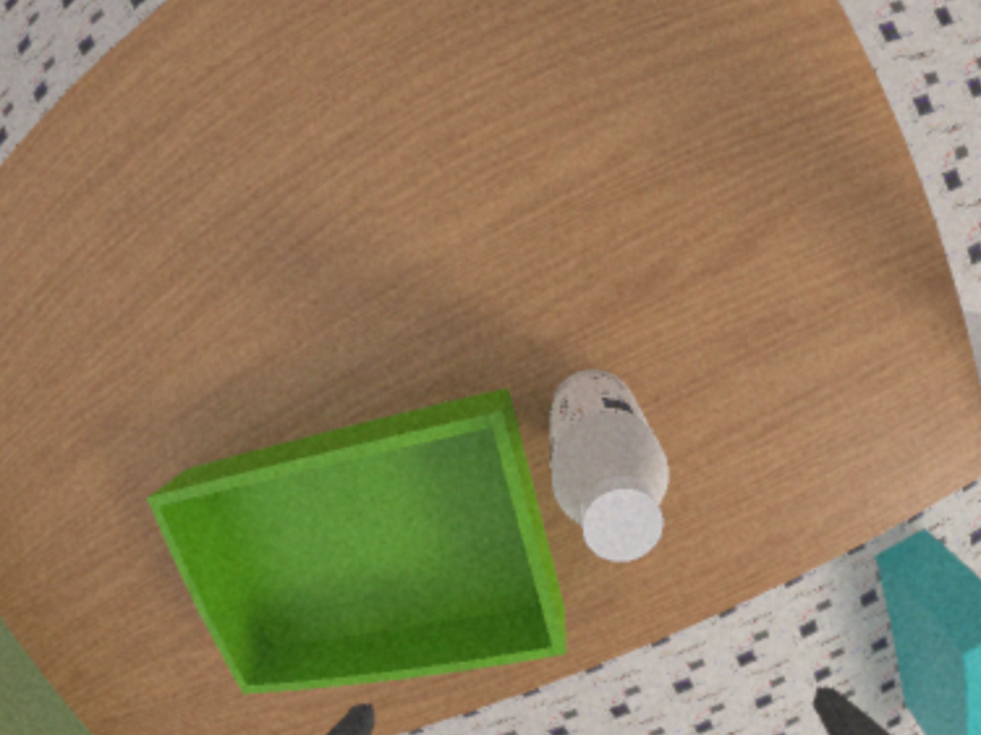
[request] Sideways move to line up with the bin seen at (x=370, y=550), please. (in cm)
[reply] left 12.9 centimetres
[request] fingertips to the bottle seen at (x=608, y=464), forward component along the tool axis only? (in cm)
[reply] 13.4 centimetres
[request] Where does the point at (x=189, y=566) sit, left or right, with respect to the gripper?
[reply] left
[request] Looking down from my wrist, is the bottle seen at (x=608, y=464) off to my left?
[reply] no
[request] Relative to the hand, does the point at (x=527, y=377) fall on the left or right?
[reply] left
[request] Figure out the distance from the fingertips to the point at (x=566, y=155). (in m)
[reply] 0.306 metres
